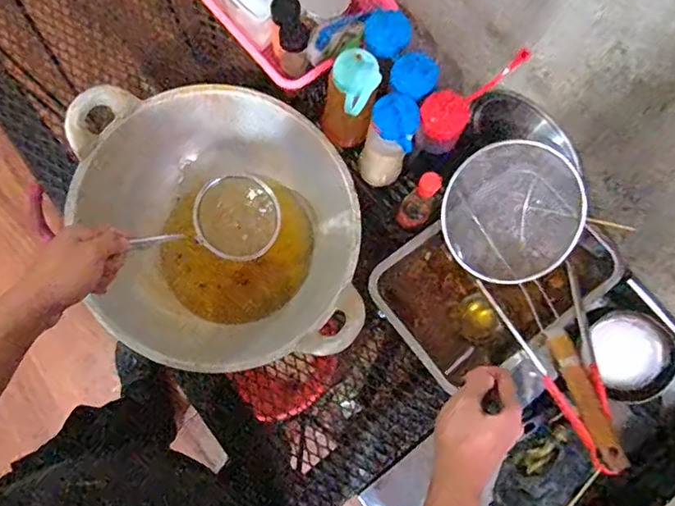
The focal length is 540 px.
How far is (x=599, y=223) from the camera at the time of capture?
738mm

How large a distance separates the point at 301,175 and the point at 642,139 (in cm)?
42.3

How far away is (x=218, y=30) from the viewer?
87.7cm

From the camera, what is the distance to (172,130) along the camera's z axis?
732 millimetres

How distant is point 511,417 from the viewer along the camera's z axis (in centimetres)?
53.7

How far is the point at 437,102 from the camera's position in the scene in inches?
26.48

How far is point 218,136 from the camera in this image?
0.757 m

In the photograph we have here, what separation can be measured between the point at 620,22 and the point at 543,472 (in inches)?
21.26

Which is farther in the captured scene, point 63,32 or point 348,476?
point 63,32

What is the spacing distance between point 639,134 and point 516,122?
212mm

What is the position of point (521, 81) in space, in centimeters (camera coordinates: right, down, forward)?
(24.9, -23.4, 75.3)

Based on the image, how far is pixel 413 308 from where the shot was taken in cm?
80.2

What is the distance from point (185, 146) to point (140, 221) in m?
0.131

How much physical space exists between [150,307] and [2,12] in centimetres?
55.8

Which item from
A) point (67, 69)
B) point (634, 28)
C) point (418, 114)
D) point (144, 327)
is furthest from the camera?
point (67, 69)

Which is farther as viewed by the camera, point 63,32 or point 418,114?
point 63,32

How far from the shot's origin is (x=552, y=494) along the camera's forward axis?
0.701 meters

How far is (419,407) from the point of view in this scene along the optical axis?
751 millimetres

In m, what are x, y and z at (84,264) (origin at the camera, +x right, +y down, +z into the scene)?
(-0.230, 0.011, 0.474)

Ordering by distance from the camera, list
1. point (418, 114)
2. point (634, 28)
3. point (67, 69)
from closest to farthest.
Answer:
point (634, 28), point (418, 114), point (67, 69)

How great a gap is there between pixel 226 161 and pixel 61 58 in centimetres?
35.4

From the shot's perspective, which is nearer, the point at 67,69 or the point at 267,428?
the point at 267,428

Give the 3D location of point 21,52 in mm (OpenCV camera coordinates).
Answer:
(-515, -328, 844)
